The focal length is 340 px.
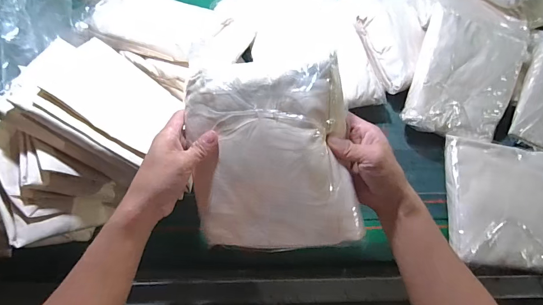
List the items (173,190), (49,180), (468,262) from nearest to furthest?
(173,190) < (49,180) < (468,262)

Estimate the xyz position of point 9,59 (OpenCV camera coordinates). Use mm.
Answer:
(-448, -159, 584)

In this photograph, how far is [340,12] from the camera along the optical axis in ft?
2.316

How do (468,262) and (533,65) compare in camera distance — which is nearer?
(468,262)

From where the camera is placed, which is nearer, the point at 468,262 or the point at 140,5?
the point at 468,262

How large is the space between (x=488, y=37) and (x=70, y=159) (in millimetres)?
738

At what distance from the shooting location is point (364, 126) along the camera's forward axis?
0.411 metres

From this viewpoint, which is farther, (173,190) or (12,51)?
(12,51)

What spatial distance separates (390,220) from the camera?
41.2 centimetres

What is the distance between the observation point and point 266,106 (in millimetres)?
383

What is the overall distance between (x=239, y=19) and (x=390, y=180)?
19.09 inches

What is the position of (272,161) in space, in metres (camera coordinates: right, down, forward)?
(0.002, 0.010, 0.397)

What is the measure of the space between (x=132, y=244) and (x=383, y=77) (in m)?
0.530

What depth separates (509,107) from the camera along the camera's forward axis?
65.5cm

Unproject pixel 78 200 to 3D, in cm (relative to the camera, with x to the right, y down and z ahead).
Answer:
(-26.5, 6.6, 46.9)

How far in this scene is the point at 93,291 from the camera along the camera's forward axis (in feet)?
1.132

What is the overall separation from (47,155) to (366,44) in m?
0.571

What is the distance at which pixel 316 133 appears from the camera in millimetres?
385

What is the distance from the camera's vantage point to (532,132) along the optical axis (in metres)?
0.640

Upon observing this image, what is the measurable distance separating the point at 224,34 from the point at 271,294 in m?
0.487

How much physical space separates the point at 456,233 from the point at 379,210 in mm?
249

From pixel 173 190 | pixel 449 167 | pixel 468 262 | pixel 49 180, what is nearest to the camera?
pixel 173 190

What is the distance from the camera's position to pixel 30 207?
0.415m
